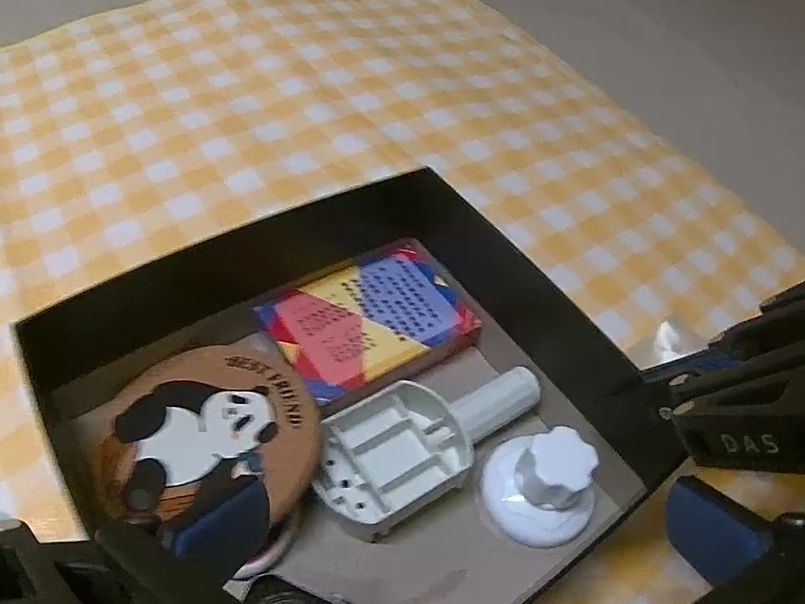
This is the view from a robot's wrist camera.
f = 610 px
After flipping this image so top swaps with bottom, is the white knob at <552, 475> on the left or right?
right

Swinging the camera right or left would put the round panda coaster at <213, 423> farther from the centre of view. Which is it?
right

